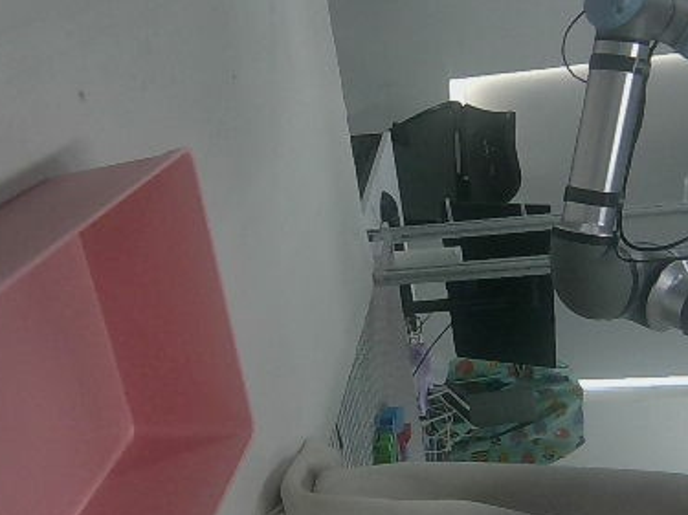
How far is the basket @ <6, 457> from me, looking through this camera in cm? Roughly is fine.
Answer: Roughly 52 cm
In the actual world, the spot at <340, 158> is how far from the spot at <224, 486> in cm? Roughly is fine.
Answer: Roughly 102 cm
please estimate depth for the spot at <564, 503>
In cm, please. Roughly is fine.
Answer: Roughly 99 cm
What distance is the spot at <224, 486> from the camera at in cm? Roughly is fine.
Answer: Roughly 61 cm
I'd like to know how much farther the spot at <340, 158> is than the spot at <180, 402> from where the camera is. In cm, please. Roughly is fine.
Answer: Roughly 89 cm
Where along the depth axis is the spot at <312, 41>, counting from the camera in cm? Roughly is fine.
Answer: Roughly 143 cm
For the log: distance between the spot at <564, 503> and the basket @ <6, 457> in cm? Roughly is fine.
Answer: Roughly 69 cm
